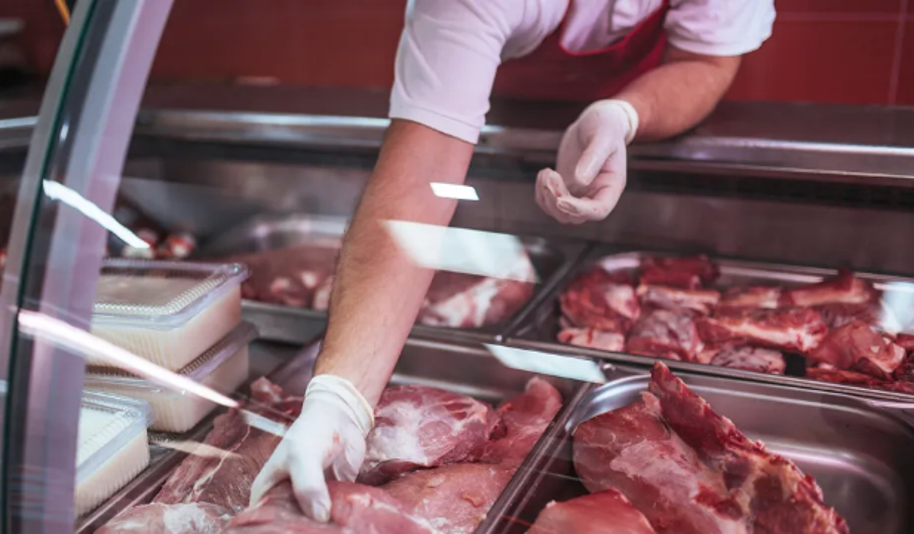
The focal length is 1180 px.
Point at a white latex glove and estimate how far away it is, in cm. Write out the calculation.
Position in the image: (319, 445)
Edge pixels: (252, 505), (353, 386)
Apparent size = sqrt((353 - 252)**2 + (505 - 386)**2) = 156 px
Actual size ~ 15.1 cm
Depth = focal length * actual size / apparent size = 1180 * 15.1 / 156 = 114.2 cm
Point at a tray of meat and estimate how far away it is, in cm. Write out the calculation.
Position in the image: (312, 266)
Edge pixels: (199, 254), (543, 292)
Apparent size = sqrt((543 - 199)**2 + (292 - 254)**2) = 346 px
Actual size ~ 48.3 cm
Depth = focal length * actual size / apparent size = 1180 * 48.3 / 346 = 164.7 cm
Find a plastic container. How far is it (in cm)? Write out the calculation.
Position in the image: (201, 371)
Edge pixels: (86, 387), (248, 362)
Apparent size = sqrt((248 - 86)**2 + (387 - 362)**2) = 164 px
Actual size ~ 18.1 cm
Depth = focal length * actual size / apparent size = 1180 * 18.1 / 164 = 130.2 cm
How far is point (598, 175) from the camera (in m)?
1.27
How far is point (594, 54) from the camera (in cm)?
141.0
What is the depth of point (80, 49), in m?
1.01
